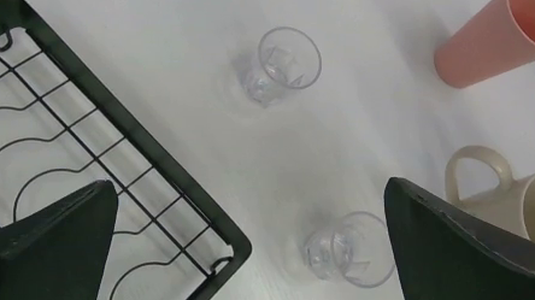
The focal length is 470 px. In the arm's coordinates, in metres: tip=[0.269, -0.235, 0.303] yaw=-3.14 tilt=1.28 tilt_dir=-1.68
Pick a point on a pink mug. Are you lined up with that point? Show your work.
Pink mug: at (503, 46)
Spot straight below the gripper: (145, 272)
Offset right in the picture ≈ 0.341 m
Offset up in the picture ≈ 0.231 m
Picture right, in the arm's axes = (cos(yaw), sin(yaw)) = (cos(-3.14), sin(-3.14)) = (-1.000, -0.002)
Picture up, in the arm's axes = (-sin(yaw), cos(yaw)) = (0.002, -1.000)
Move = offset right × picture right + offset up × picture up = 0.341 × (-1.000, -0.002) + 0.231 × (0.002, -1.000) = (-0.341, -0.232) m
Target = tip + move = (0.269, -0.235) + (-0.341, -0.232) = (-0.072, -0.467) m
Distance to move = √((-0.341)² + (-0.232)²) = 0.412 m
Lined up (within 0.02 m)? 0.412 ≥ 0.02, so no
